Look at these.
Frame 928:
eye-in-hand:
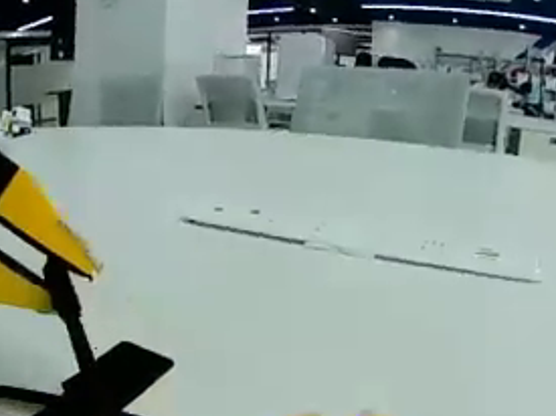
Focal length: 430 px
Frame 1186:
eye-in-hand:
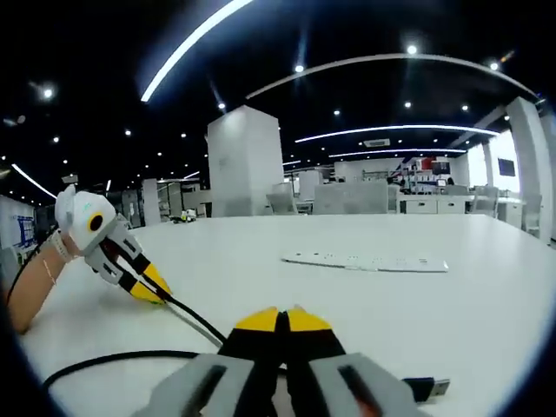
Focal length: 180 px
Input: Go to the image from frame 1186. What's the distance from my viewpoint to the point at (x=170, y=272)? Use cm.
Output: Approximately 30.7cm
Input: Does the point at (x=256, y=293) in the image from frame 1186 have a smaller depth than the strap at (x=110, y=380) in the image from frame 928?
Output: No
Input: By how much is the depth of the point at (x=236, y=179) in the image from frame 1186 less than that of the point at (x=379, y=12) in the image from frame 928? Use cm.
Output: 214.8cm
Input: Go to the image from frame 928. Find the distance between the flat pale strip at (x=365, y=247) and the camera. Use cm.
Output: Approximately 30.6cm
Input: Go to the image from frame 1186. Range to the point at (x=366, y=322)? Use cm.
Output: Approximately 14.0cm
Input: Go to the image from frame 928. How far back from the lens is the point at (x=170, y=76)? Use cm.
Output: Approximately 271.2cm
